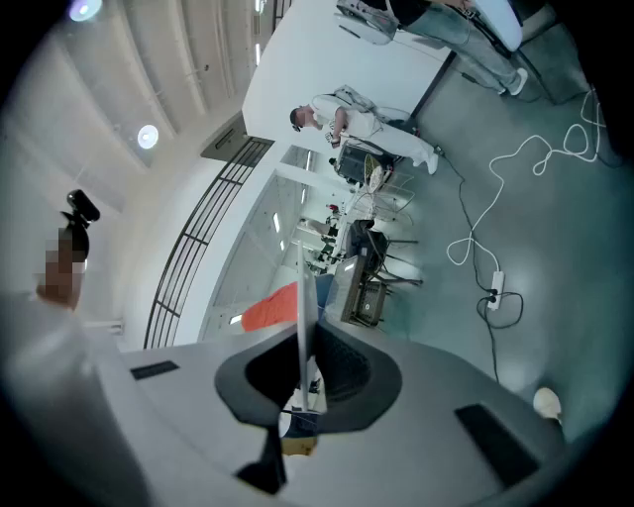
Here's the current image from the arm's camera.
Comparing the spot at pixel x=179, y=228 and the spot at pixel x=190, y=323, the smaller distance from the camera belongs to the spot at pixel x=190, y=323.
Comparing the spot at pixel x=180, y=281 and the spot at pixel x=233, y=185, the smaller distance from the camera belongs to the spot at pixel x=180, y=281.
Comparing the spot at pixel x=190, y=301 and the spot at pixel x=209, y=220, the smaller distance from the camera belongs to the spot at pixel x=190, y=301.
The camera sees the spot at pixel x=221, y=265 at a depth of 8.0 ft.
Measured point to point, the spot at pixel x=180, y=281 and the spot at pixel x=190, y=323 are 2.9 ft apart.
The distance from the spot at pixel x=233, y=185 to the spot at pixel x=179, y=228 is 5.0 ft.
